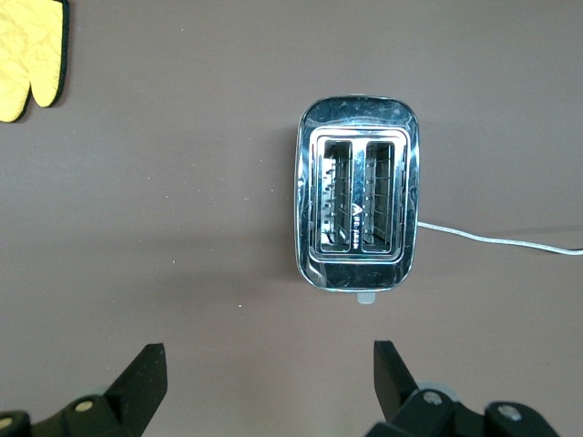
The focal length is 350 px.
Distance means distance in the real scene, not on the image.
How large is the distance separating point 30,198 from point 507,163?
84.6 cm

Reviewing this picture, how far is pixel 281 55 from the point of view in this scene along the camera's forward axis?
1.953ft

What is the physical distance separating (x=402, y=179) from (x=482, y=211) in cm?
26.9

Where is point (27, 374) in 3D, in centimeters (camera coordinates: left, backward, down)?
(50.3, -66.0, 29.3)

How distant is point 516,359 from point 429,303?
19.7 centimetres

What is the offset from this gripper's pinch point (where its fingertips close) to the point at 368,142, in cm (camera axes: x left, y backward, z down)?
(-10.2, -26.7, -15.4)

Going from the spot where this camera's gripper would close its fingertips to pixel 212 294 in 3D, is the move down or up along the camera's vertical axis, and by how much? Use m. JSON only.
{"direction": "down", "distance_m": 0.076}

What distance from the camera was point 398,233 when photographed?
1.472 ft

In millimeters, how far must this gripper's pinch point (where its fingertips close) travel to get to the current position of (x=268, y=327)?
502

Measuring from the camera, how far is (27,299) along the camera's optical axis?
2.113ft

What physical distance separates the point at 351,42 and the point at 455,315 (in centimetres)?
51.6

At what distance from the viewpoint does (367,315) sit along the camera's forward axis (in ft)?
2.101

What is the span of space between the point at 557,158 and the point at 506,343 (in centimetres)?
34.2

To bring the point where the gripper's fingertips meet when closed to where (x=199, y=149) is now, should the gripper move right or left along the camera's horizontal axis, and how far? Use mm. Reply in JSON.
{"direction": "left", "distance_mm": 154}

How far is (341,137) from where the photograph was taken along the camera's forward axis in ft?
1.406

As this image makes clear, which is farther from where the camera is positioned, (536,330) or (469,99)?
(536,330)

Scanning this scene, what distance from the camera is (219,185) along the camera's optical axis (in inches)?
24.35

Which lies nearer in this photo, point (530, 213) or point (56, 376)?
point (530, 213)

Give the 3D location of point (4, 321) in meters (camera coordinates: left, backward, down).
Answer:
(0.539, -0.650, 0.190)

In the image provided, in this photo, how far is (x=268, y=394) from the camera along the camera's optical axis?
65.9 cm

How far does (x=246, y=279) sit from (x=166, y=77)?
379 mm

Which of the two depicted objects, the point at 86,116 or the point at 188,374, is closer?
the point at 86,116

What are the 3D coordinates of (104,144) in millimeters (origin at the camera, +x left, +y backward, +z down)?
(332, -614, -133)

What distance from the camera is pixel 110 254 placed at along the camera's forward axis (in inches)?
24.94

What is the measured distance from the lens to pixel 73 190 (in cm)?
62.3
